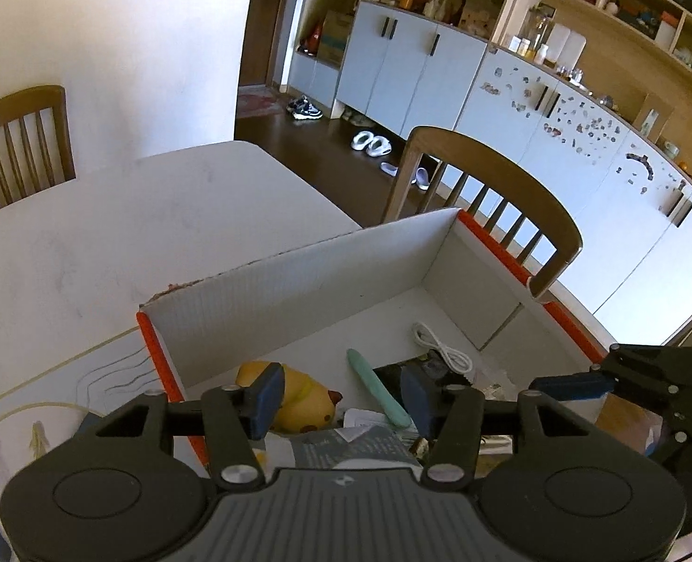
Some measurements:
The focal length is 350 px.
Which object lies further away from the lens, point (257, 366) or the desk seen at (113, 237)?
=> the desk seen at (113, 237)
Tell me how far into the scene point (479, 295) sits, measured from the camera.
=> roughly 319 millimetres
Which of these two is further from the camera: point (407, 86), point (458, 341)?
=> point (407, 86)
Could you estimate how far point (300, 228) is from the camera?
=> roughly 407 millimetres
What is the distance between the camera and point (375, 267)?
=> roughly 295 millimetres
